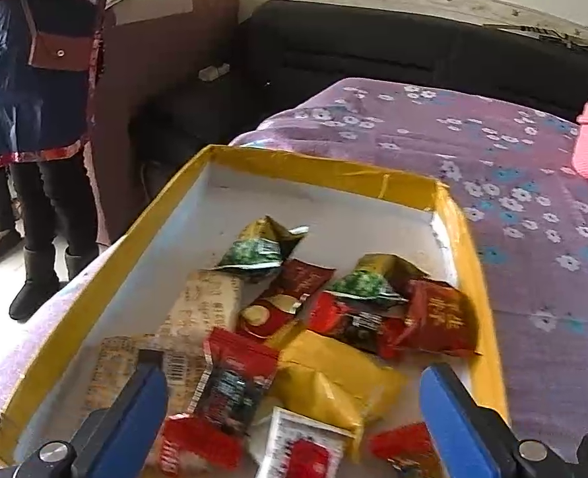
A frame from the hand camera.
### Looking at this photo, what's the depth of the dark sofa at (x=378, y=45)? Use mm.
1449 millimetres

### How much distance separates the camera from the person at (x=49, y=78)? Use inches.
31.5 inches

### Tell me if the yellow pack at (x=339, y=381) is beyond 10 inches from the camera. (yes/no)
no

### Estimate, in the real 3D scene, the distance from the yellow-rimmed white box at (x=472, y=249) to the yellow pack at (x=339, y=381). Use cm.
14.2 centimetres

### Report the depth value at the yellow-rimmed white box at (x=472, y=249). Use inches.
10.3 inches

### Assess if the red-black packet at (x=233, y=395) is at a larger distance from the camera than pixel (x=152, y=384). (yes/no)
yes

